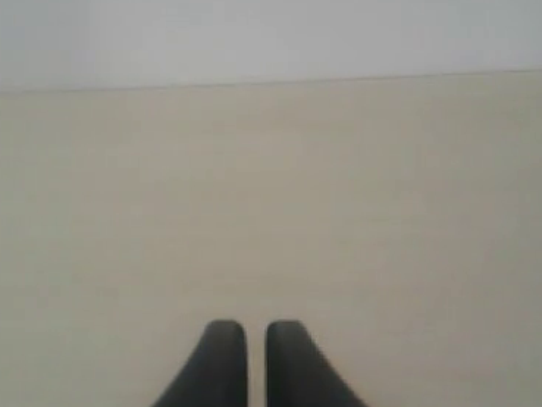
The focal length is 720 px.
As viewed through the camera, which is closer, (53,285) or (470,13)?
(53,285)

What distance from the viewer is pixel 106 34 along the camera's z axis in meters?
0.654

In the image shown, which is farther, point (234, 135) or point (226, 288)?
point (234, 135)

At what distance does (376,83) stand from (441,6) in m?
0.085

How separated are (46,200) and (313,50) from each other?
0.892 ft

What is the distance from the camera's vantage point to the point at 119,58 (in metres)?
0.666

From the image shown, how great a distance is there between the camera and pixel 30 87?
693 mm

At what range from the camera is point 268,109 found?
62.6 cm

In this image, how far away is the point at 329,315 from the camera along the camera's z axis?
0.395 m

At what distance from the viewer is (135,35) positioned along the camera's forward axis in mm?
652

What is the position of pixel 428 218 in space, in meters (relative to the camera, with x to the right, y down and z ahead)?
(0.101, 0.009, 0.466)

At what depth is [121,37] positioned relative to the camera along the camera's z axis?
65.4 centimetres

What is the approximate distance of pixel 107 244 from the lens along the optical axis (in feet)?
1.540

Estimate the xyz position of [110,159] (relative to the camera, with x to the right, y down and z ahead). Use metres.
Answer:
(-0.127, -0.035, 0.570)

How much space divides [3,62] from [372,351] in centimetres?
48.1

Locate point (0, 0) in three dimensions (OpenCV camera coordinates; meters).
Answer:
(-0.240, -0.180, 0.643)

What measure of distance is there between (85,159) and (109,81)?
0.441ft

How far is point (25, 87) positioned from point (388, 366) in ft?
1.591

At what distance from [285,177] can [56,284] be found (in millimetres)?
180

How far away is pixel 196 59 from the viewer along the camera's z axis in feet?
2.169
